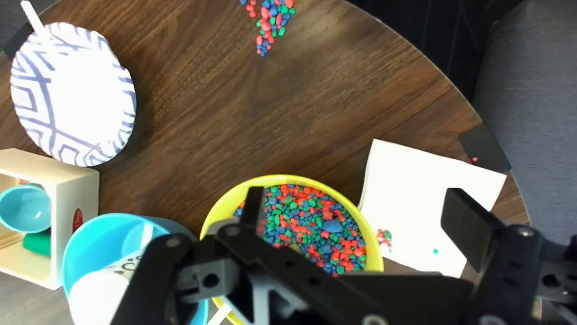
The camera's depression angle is 72 degrees.
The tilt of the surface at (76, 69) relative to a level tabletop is 6 degrees.
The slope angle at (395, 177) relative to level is 2 degrees.
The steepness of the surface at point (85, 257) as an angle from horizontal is 64 degrees.
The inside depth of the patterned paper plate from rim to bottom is 33 mm.
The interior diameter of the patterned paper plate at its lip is 135 mm.
